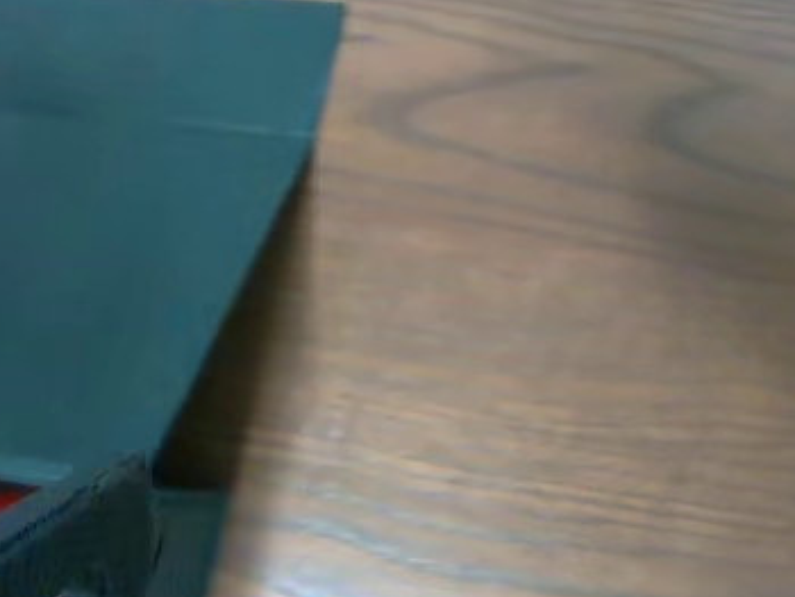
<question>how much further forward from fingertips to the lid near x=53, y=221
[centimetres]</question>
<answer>22.3 centimetres</answer>
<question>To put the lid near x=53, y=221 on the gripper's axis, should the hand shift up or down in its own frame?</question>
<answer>down</answer>
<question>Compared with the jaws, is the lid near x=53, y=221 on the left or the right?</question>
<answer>left</answer>
